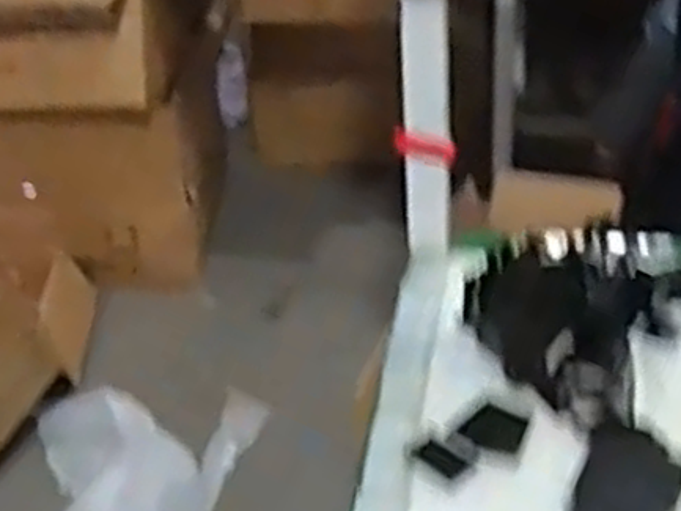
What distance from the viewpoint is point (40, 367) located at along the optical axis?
1.938 m

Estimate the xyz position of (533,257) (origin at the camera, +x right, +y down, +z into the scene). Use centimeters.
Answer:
(18.5, 0.1, 106.6)

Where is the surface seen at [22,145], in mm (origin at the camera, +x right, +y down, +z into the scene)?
(-678, -235, 2367)

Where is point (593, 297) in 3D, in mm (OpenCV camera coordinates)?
(232, 39, 1023)

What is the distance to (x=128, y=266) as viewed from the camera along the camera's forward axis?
249.1cm

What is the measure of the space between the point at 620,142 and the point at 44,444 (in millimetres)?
1368

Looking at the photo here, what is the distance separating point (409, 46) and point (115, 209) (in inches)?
59.48

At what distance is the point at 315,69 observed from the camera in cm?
277.5

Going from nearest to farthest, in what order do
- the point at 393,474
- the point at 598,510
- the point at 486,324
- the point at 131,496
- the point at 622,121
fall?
the point at 598,510
the point at 393,474
the point at 486,324
the point at 131,496
the point at 622,121

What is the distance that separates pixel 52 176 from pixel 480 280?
1623mm

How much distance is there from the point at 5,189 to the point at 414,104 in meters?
1.586

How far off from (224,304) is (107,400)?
16.51 inches

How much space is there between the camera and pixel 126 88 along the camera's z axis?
224.4 centimetres

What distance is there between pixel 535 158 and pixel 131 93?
93.3 centimetres

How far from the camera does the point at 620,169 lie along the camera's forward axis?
245.9cm

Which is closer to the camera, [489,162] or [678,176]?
[678,176]

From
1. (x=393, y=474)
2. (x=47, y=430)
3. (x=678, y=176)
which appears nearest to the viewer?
(x=393, y=474)

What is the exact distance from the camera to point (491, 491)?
0.880 meters

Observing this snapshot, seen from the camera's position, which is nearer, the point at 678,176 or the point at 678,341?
the point at 678,341

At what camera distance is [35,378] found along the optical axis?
6.382ft

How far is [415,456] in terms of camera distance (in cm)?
90.8

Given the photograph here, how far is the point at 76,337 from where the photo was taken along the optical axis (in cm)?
232.1

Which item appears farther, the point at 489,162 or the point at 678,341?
the point at 489,162
